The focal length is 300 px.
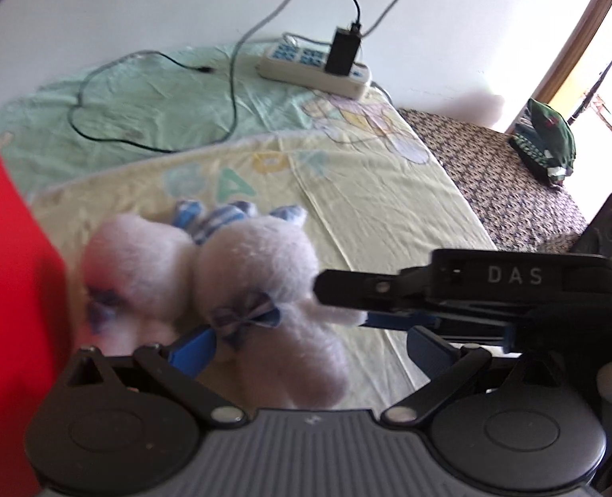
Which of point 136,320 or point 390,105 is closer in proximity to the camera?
point 136,320

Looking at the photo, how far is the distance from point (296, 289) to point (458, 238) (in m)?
0.217

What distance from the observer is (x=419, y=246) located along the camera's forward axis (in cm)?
26.9

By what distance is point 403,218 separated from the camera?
0.934ft

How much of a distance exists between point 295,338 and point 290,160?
0.201 metres

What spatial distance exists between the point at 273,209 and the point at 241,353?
5.42 inches

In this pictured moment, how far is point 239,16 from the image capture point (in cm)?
39.6

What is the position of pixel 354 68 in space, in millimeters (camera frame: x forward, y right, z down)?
(388, 71, -274)

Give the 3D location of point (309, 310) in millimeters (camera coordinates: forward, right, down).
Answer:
(155, 2, 33)

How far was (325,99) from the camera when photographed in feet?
1.243

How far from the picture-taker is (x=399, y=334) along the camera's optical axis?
21.6 cm

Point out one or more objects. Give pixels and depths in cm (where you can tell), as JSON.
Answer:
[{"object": "red box", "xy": [16, 293]}, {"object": "white power strip", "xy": [313, 69], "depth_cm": 36.6}, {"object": "looping black cable", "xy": [233, 97]}]

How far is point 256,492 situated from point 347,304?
0.101 m

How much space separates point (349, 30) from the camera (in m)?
0.318

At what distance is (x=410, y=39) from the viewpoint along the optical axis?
53.5 centimetres

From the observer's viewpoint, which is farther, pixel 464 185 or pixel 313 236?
pixel 464 185

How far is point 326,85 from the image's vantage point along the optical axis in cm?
38.0

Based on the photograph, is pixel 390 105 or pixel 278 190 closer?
pixel 278 190
